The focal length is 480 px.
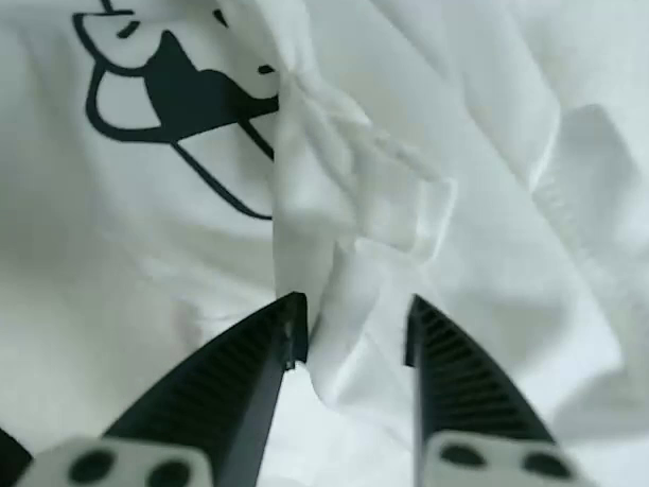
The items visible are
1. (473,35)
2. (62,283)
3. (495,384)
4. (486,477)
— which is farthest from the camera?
(62,283)

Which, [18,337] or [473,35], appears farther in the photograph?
[18,337]

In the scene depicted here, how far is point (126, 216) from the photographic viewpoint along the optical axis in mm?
169

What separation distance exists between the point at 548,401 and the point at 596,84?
120mm

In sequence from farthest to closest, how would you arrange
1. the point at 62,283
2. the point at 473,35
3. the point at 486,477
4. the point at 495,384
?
the point at 62,283 > the point at 473,35 > the point at 495,384 > the point at 486,477

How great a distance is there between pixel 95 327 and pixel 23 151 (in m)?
0.069

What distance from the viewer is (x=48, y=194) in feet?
0.548

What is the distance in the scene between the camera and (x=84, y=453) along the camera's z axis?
0.247 ft

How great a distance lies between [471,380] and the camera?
0.096 metres

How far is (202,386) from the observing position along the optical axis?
0.096m

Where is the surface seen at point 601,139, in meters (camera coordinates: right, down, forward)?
(0.091, -0.034, 0.156)

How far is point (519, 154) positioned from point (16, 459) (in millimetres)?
241

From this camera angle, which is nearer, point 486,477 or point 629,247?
point 486,477

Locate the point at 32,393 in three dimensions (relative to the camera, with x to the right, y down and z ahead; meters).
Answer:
(-0.121, 0.062, 0.200)

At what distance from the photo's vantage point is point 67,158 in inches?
6.38

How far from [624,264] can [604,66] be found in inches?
2.73

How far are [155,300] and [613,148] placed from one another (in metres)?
0.170

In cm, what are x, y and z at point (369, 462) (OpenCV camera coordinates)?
(2.0, 9.7, 21.2)

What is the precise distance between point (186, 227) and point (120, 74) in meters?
0.053

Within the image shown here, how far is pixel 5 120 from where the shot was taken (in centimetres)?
15.7

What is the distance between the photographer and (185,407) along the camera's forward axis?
0.296 ft

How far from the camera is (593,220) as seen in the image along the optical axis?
0.541ft

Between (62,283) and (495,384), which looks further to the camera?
(62,283)
